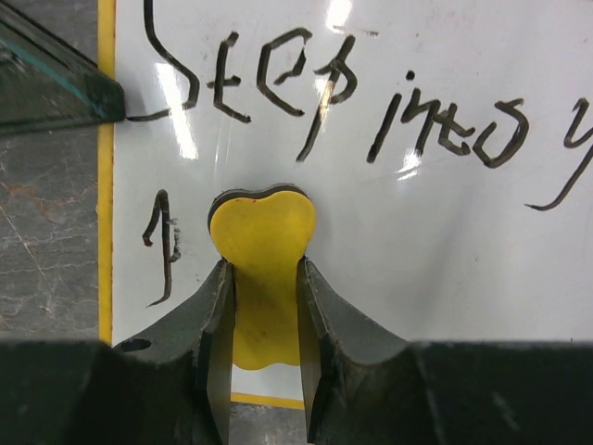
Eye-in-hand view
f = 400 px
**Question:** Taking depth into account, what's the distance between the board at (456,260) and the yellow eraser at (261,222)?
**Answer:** 9.8 cm

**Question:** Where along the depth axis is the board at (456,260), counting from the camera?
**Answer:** 18.4 cm

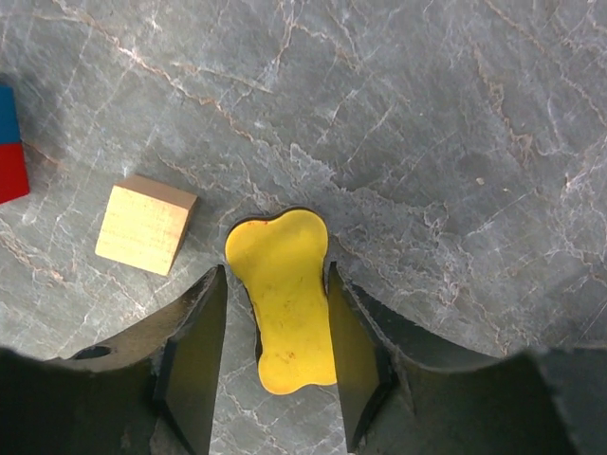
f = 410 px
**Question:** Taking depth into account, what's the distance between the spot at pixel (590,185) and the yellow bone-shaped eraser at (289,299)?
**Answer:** 13.3 cm

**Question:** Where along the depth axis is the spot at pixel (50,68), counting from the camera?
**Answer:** 13.6 cm

